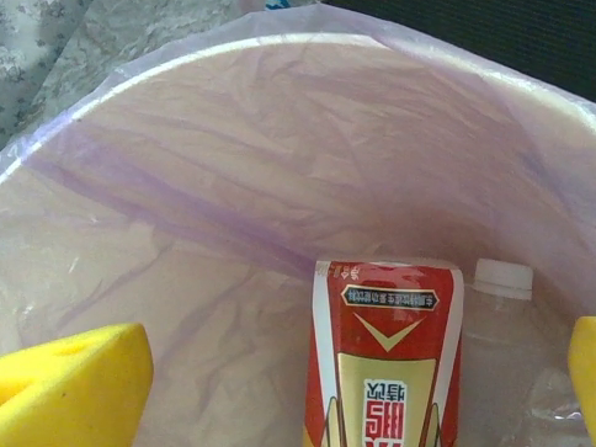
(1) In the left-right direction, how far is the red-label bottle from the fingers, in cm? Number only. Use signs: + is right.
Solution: 1.1
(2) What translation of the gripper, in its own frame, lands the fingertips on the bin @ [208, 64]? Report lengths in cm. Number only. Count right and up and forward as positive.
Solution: -4.4, 3.8, 6.9
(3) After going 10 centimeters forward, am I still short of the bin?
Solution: No.
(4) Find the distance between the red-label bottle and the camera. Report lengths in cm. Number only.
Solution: 19.0
